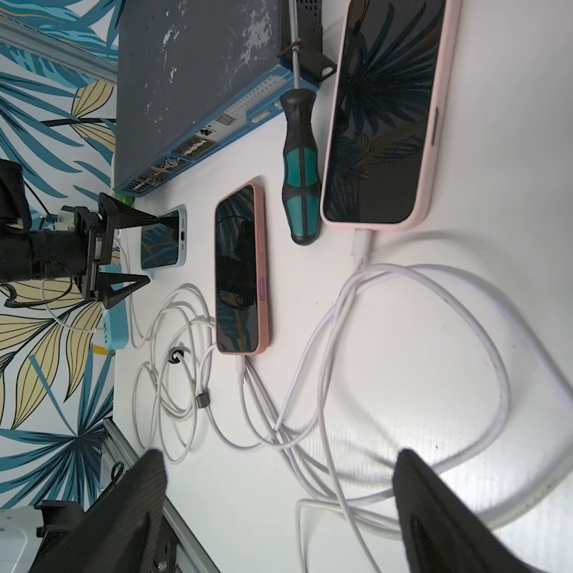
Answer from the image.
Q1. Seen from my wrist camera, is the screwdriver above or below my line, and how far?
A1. up by 62 mm

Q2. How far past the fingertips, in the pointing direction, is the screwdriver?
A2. 177 mm

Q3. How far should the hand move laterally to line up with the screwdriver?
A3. right by 13 mm

